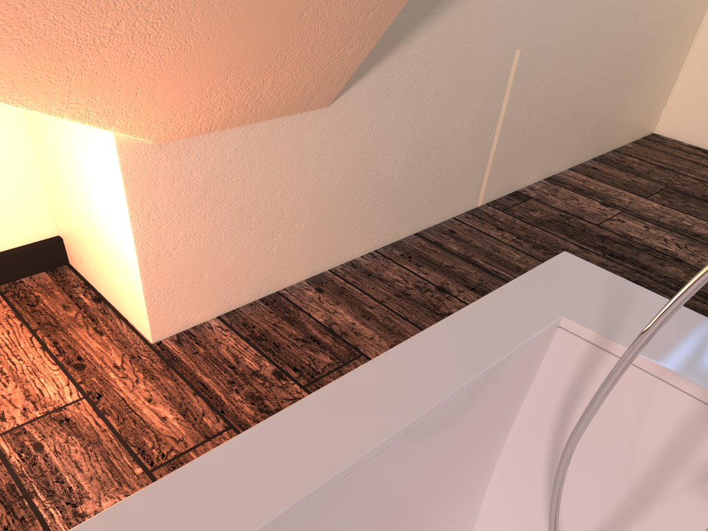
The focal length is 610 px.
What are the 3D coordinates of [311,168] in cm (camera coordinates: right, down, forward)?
(-12, -34, 170)

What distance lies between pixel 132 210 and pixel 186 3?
0.55m

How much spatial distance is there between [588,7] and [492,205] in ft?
2.60

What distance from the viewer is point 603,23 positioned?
2.40 meters

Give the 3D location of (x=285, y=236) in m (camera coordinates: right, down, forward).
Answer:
(-0.20, -0.16, 1.78)

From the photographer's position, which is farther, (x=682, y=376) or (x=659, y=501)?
(x=659, y=501)

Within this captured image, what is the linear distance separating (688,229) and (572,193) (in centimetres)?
47

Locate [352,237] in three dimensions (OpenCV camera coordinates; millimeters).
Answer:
(-6, -172, 2005)

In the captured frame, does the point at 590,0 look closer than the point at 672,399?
No

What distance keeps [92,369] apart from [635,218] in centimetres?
209

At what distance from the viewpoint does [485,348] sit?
2.20 feet

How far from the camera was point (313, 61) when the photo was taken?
135 cm

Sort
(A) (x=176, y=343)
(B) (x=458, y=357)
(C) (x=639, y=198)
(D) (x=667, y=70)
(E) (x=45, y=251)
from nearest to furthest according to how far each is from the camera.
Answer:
(B) (x=458, y=357) < (A) (x=176, y=343) < (E) (x=45, y=251) < (C) (x=639, y=198) < (D) (x=667, y=70)

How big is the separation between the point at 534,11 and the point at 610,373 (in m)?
1.85

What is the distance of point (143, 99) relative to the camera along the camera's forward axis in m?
1.15

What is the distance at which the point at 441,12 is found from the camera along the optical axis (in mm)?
1746

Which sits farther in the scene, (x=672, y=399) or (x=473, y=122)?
(x=473, y=122)

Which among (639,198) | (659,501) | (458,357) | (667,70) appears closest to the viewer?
(458,357)

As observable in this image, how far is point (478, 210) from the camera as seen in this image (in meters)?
2.45

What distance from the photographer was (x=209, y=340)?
5.50 ft

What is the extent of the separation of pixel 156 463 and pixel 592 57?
7.33 feet

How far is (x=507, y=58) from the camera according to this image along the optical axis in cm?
208

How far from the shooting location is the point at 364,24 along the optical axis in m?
1.32
